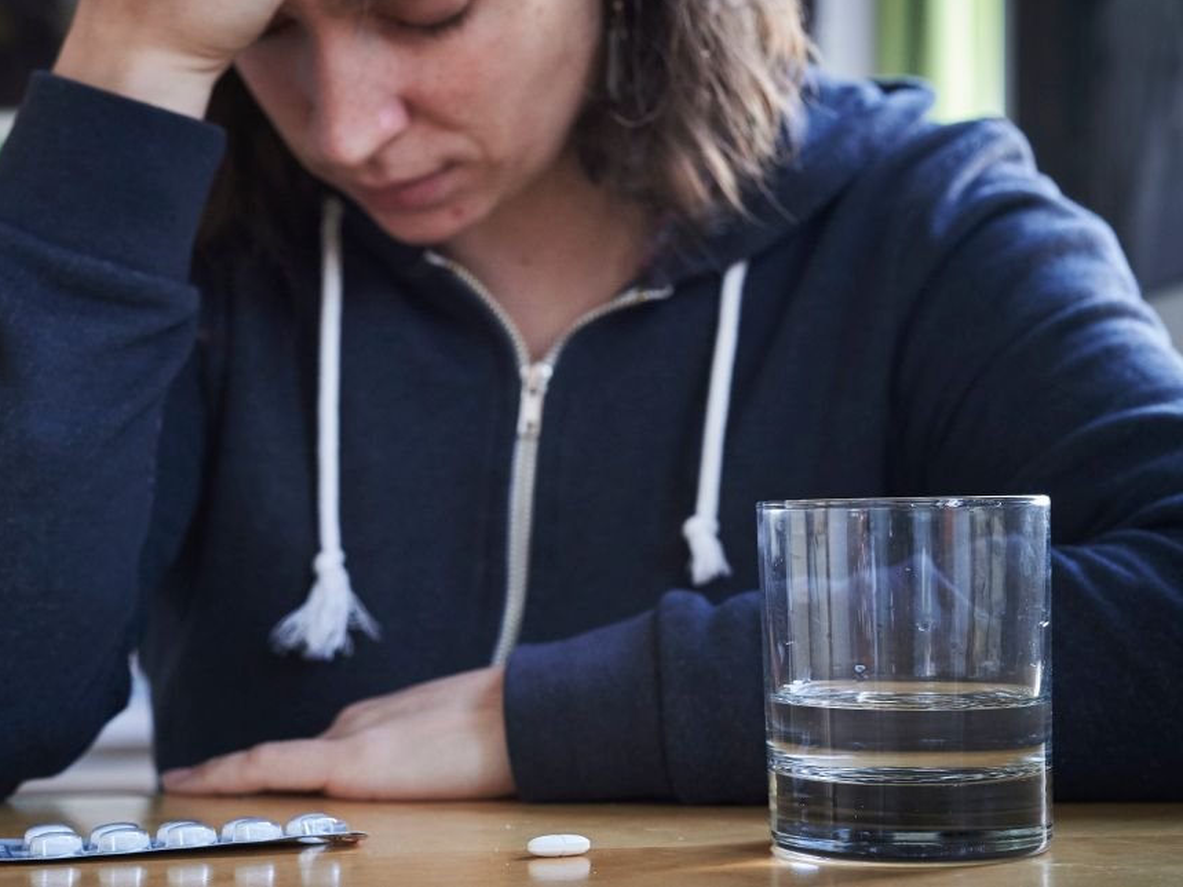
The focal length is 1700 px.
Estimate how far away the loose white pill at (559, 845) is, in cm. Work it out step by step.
Endpoints: (526, 847), (591, 844)
Physical size ≈ 2.4 cm
Apparent size = √((591 − 526)² + (847 − 844)²) = 65 px
Distance = focal length × physical size ÷ apparent size = 1700 × 2.4 ÷ 65 = 62.8 cm
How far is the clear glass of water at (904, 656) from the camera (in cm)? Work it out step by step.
Endpoints: (904, 497), (904, 863)
Physical size ≈ 12.2 cm
Apparent size = 863 − 497 = 366 px
Distance = focal length × physical size ÷ apparent size = 1700 × 12.2 ÷ 366 = 56.7 cm
